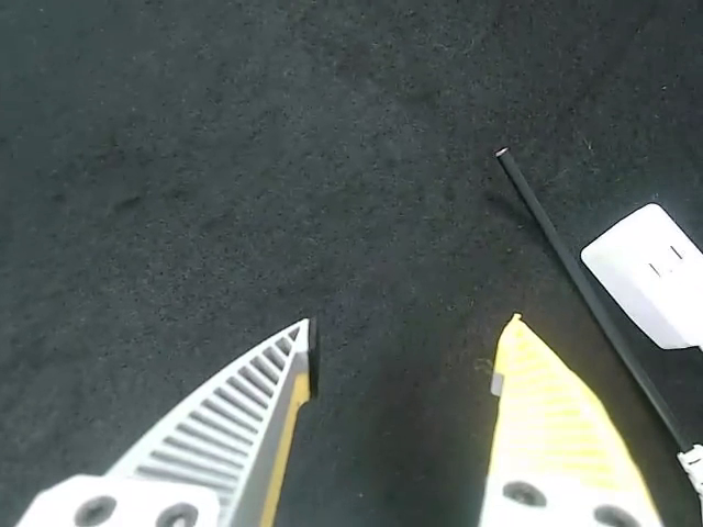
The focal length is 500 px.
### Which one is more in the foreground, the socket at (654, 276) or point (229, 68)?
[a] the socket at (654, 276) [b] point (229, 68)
[a] the socket at (654, 276)

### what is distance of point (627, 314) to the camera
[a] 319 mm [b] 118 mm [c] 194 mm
[c] 194 mm

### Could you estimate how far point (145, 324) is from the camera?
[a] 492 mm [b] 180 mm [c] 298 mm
[b] 180 mm

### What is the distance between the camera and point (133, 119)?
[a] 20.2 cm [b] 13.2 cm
[a] 20.2 cm

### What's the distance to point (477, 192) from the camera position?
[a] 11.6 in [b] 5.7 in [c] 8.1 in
[c] 8.1 in

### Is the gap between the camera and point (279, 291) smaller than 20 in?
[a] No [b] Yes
[b] Yes

